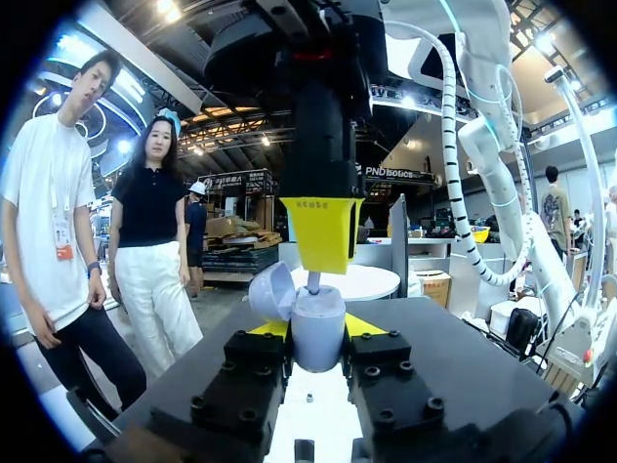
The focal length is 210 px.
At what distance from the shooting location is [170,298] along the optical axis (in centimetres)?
67.6

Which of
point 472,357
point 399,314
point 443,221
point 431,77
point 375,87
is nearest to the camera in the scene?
point 472,357

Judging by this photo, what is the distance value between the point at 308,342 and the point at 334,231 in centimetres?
5.2

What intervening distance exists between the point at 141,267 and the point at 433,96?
15.023ft

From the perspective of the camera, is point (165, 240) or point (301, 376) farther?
point (165, 240)

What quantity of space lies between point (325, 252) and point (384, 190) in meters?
6.155

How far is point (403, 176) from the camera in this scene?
4.941m

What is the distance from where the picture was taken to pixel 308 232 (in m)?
0.081

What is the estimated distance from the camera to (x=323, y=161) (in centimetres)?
6.7

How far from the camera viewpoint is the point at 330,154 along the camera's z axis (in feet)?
0.218

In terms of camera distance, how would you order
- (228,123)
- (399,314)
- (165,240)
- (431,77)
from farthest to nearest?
(228,123)
(431,77)
(165,240)
(399,314)

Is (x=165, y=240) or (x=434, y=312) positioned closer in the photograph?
(x=434, y=312)

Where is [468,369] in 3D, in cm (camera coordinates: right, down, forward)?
(28.7, 25.0, 22.1)

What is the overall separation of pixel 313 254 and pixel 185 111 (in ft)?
14.645

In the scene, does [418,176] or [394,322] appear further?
[418,176]

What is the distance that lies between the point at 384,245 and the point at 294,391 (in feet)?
4.338

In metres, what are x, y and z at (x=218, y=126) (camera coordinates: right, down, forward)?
(-2.803, -3.237, 5.313)

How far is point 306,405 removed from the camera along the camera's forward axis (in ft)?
0.686

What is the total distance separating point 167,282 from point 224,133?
19.922 ft

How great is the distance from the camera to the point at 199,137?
17.867 ft

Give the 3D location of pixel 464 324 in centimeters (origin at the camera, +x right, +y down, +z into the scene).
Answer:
(41.7, 25.0, 39.3)

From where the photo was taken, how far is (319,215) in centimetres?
7.4

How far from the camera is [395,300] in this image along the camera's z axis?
0.666m
